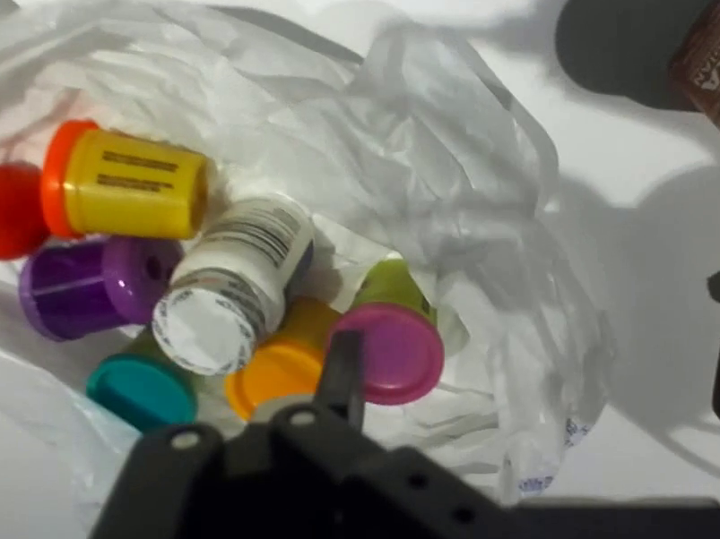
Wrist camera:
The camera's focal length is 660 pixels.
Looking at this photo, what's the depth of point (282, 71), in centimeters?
23.2 cm
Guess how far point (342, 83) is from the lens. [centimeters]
23.0 cm
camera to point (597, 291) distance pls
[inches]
12.1 in
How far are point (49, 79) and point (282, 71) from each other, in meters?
0.099 m
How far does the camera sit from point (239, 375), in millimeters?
304 mm
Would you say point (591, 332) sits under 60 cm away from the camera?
Yes
